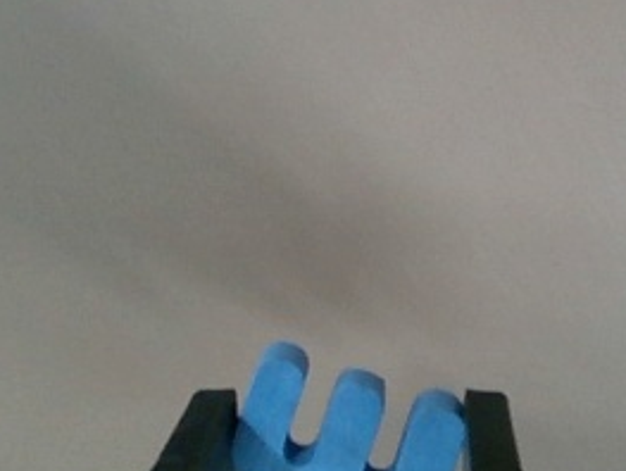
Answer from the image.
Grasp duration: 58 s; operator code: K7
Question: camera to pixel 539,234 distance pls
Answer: About 209 millimeters

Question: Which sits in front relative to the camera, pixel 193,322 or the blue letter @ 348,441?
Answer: The blue letter @ 348,441

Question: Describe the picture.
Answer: A blue piece with three rounded prongs sits between two black gripper jaws, in front of a plain greyish-beige surface.

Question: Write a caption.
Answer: A gripper with a blue three-pronged piece between its jaws.

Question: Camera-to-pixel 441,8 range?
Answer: About 202 millimeters

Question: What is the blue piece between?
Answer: The blue piece is between two black gripper jaws.

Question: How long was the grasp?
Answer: 58 s

